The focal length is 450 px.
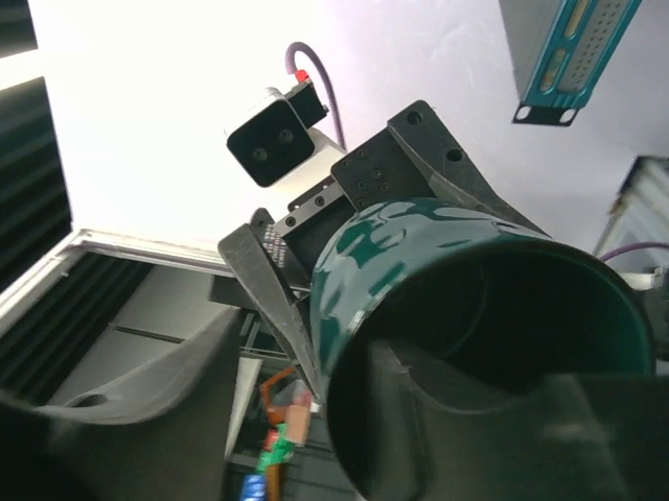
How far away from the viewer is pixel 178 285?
3647mm

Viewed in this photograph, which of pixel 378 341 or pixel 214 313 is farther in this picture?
pixel 214 313

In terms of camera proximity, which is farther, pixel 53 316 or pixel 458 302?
pixel 53 316

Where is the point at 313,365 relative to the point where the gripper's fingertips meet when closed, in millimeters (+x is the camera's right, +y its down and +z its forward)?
(10, 25, 25)

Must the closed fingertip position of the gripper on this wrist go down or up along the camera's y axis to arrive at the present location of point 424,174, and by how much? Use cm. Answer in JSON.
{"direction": "up", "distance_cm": 5.7}

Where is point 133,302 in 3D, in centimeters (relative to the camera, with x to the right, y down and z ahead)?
(-161.2, 41.3, 351.0)

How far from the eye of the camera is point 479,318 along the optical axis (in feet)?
0.64

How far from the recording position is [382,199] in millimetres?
242

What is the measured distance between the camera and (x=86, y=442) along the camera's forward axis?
4.1 centimetres

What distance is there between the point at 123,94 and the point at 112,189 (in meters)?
0.19

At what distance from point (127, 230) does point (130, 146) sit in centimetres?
18.5

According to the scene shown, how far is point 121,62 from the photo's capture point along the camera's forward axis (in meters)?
0.68

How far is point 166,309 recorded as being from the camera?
136.86 inches

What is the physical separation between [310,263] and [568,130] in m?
0.57

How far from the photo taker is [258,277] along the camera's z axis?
0.738ft

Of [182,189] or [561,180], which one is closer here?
[561,180]

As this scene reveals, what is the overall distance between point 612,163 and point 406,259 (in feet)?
2.30

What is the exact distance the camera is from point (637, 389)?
0.04 m

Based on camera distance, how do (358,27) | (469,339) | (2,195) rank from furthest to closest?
1. (2,195)
2. (358,27)
3. (469,339)

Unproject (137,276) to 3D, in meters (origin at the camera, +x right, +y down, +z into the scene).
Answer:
(-1.602, 0.207, 3.566)

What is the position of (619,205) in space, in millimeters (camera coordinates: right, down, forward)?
(434, -69, 719)

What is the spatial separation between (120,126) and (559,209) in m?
0.73

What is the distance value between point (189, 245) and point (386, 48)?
1.645ft

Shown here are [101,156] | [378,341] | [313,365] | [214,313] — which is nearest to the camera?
[378,341]

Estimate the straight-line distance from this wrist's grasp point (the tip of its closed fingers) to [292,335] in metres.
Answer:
0.05

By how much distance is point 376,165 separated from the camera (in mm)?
243

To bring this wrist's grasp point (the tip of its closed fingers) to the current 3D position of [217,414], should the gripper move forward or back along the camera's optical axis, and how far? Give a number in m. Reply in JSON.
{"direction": "back", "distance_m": 0.057}
